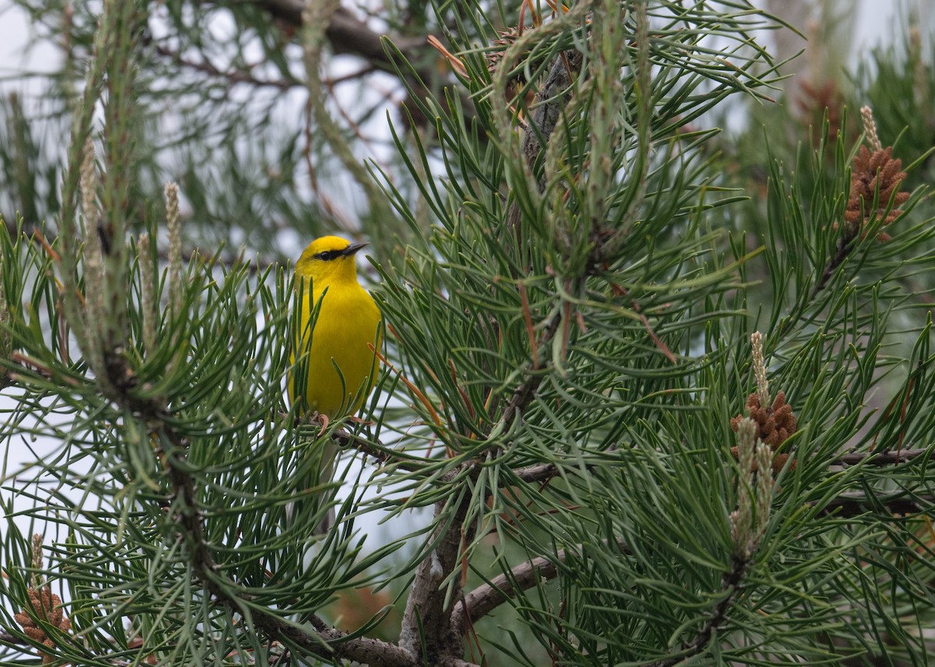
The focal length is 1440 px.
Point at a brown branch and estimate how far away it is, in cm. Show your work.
Pixel: (503, 589)
Edge pixels: (452, 620), (565, 553)
Size in the image = √((565 - 452)² + (620 - 553)²) = 131 px
Real size ≈ 6.5 cm
Distance = focal length × real size / size in the image = 1440 × 6.5 / 131 = 71.5 cm
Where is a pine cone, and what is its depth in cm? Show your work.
Pixel: (869, 187)
Edge pixels: (852, 237), (887, 145)
Size in the image = √((887 - 852)² + (237 - 145)²) = 98 px
Real size ≈ 4.9 cm
Distance = focal length × real size / size in the image = 1440 × 4.9 / 98 = 72.0 cm
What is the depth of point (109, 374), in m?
0.54
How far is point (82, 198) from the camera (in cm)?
51.8
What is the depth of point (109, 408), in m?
0.56
